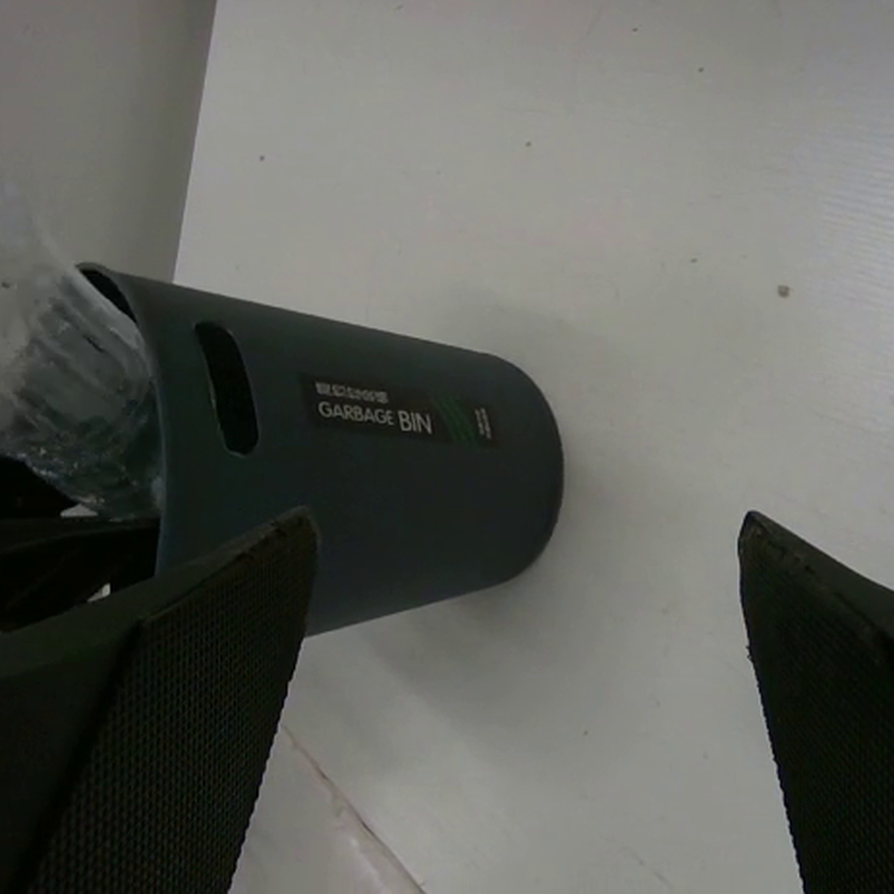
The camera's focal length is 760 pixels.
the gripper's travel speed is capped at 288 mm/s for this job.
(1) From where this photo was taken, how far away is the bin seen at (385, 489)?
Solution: The depth is 35.2cm.
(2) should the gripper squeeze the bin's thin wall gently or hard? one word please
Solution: gently
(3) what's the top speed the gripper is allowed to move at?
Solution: the gripper can move at up to 288 mm/s.
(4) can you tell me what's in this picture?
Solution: a dark grey garbage bin with a clear plastic liner sits on a whitish surface, with two dark textured gripper fingers reaching in from the bottom corners.
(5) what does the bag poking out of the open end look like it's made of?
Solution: thin clear plastic
